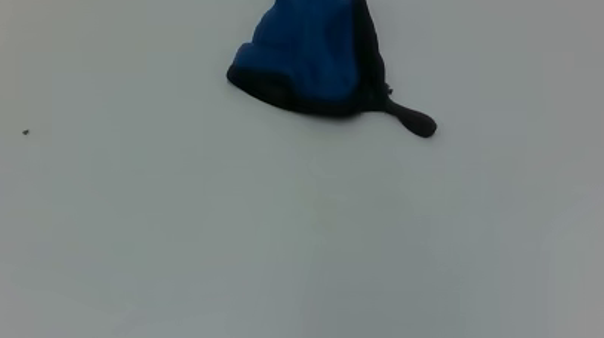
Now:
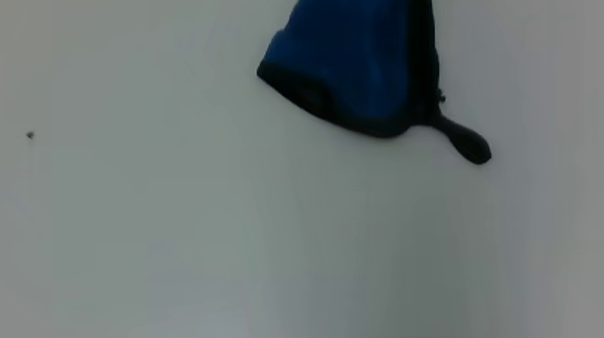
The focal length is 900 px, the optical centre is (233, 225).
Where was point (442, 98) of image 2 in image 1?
[390, 90]
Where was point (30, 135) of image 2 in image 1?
[25, 132]
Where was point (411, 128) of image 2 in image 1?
[365, 113]
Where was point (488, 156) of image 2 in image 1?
[434, 129]
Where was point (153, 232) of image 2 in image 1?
[136, 200]
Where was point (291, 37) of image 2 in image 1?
[255, 47]
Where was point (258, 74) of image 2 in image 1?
[228, 78]
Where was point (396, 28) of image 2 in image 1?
[345, 34]
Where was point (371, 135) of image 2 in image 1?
[330, 116]
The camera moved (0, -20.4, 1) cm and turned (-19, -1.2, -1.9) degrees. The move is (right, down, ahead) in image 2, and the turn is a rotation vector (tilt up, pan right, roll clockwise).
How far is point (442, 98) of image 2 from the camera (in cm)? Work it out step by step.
Match in image 1: (390, 90)
Lens distortion: small
Without the rotation = (390, 90) rotated by (19, 1.2, 1.9) degrees = (439, -239)
Parallax in y = -239 - 98 = -337 px
Pixels from centre = -239 - 225 = -464 px
Depth = (focal length × move down - pixels from centre × move ahead) / parallax = (900 × (-20.4) - (-464) × 1) / (-337) = (-18360 - (-464)) / (-337) = -17896 / (-337) = 53.1 cm
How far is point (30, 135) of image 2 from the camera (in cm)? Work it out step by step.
Match in image 1: (25, 132)
Lens distortion: small
Without the rotation = (25, 132) rotated by (19, 1.2, 1.9) degrees = (34, -199)
Parallax in y = -199 - 135 = -334 px
Pixels from centre = -199 - 225 = -424 px
Depth = (focal length × move down - pixels from centre × move ahead) / parallax = (900 × (-20.4) - (-424) × 1) / (-334) = (-18360 - (-424)) / (-334) = -17936 / (-334) = 53.7 cm
